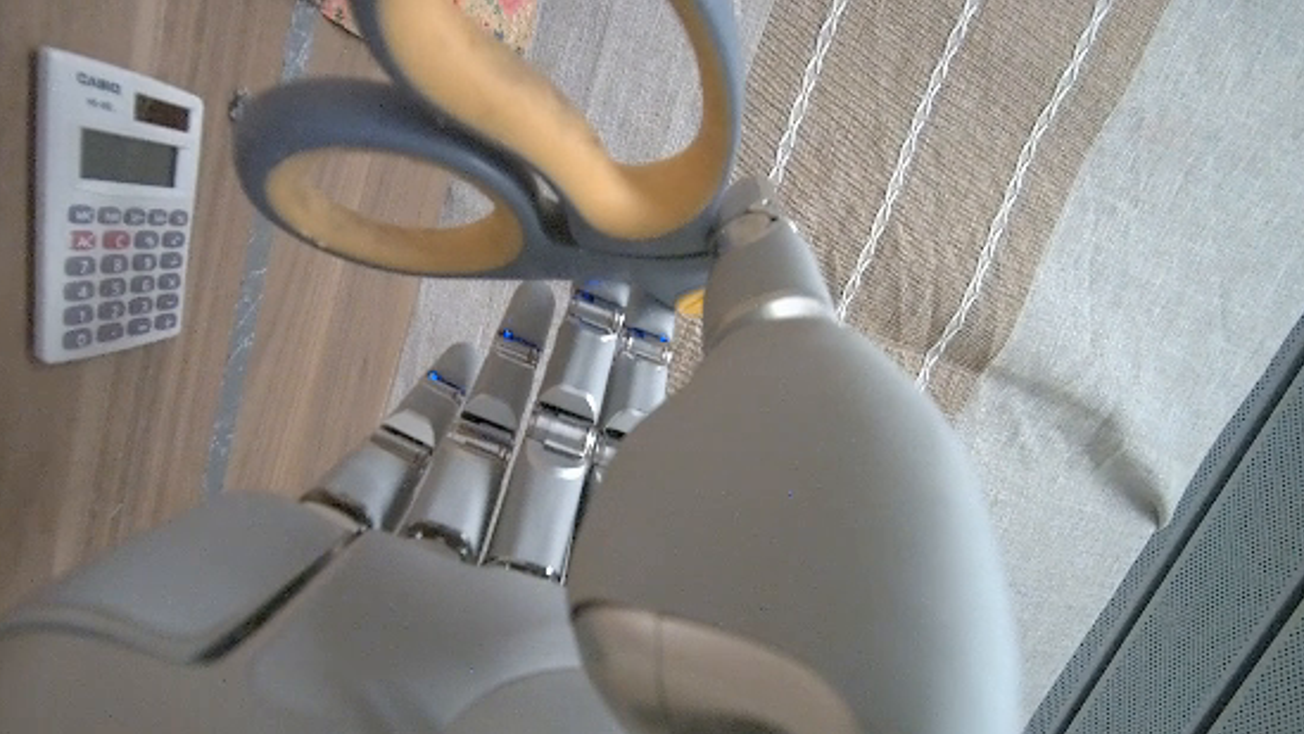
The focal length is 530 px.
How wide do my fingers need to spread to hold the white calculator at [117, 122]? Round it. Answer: 5 cm.
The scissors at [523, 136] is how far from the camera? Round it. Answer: 8 cm.
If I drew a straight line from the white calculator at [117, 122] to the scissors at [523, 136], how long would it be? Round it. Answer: 17 cm.
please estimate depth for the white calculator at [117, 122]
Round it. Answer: 17 cm.
